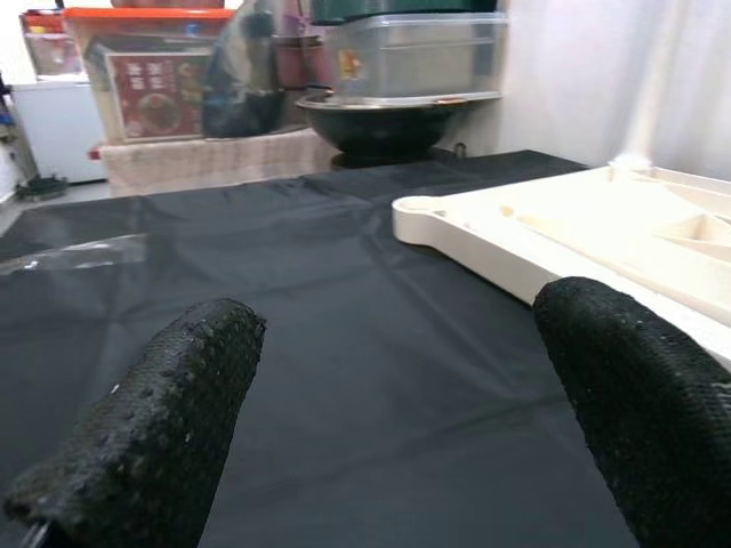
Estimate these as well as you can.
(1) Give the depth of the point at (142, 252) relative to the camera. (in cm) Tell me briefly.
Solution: Along the camera's viewing axis, the point at (142, 252) is 45.8 centimeters out.
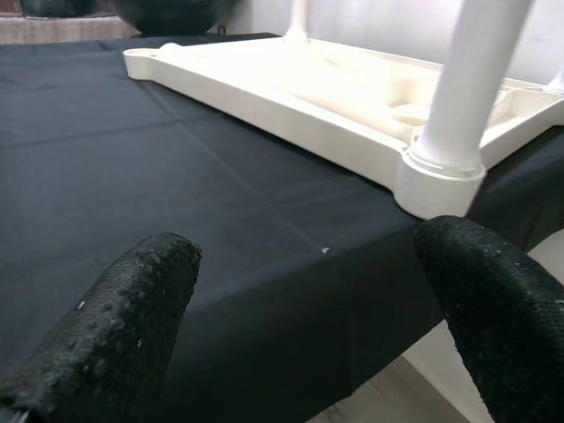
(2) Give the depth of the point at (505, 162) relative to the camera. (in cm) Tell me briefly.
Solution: Along the camera's viewing axis, the point at (505, 162) is 34.1 centimeters out.
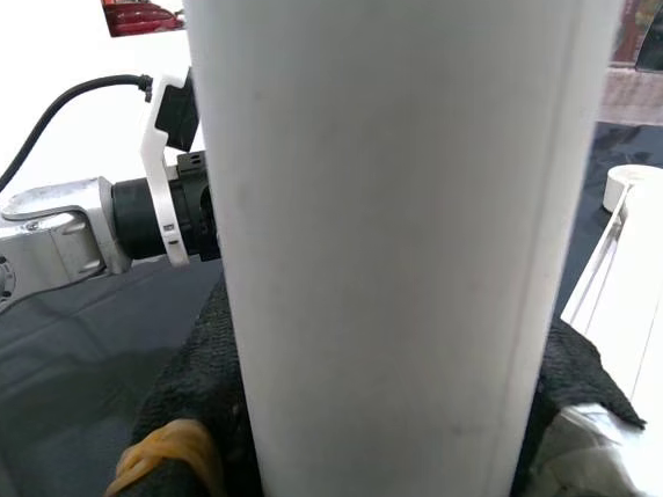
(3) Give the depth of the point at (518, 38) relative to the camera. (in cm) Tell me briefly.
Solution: Along the camera's viewing axis, the point at (518, 38) is 4.5 centimeters out.
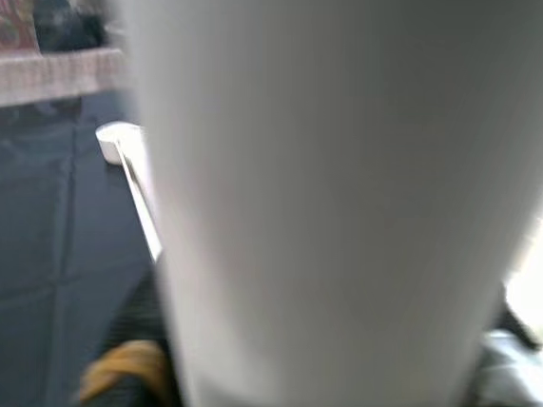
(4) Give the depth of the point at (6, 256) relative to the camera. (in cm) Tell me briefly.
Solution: Along the camera's viewing axis, the point at (6, 256) is 35.9 centimeters out.
